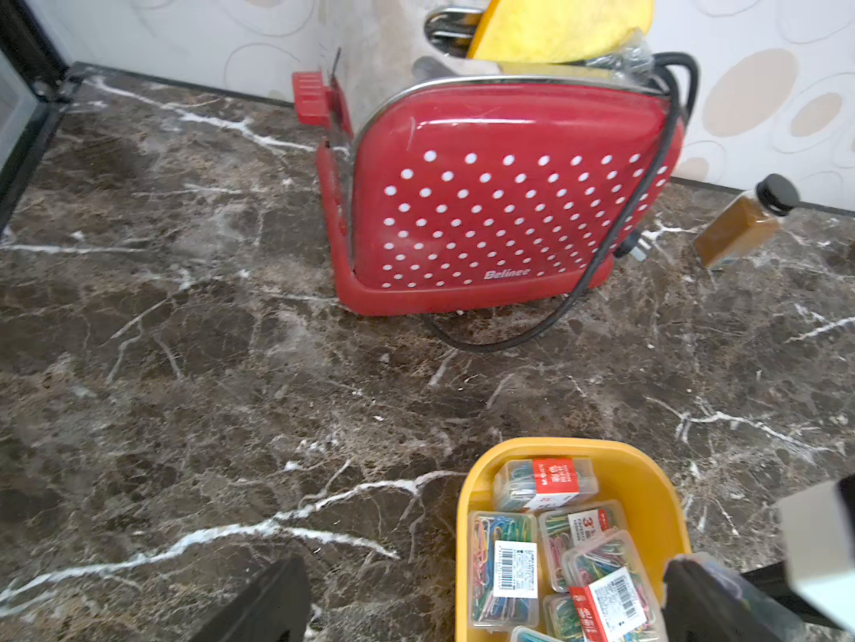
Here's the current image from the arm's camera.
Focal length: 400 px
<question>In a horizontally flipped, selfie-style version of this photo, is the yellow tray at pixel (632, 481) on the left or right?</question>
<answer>left</answer>
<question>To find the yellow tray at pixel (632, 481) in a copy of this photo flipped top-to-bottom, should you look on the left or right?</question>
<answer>right</answer>
